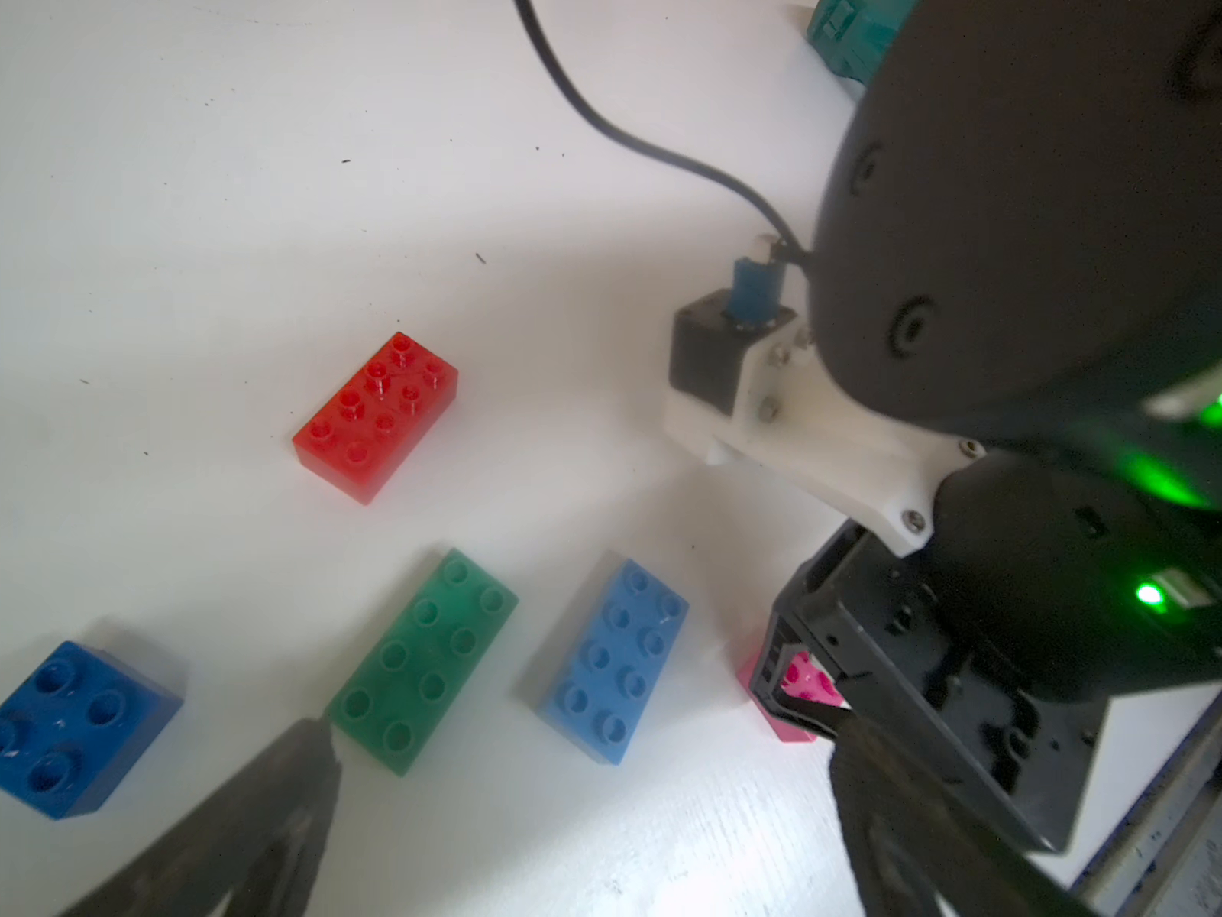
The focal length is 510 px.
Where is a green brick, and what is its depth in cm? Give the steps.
Pixel: (391, 704)
Endpoints: (387, 631), (461, 687)
Span in the image = √((461 - 387)² + (687 - 631)²) = 93 px
Real span ≈ 3.0 cm
Depth = focal length · real span / span in the image = 510 · 3.0 / 93 = 16.5 cm
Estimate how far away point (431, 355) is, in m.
0.222
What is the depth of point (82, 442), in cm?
18.6
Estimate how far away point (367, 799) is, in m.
0.168
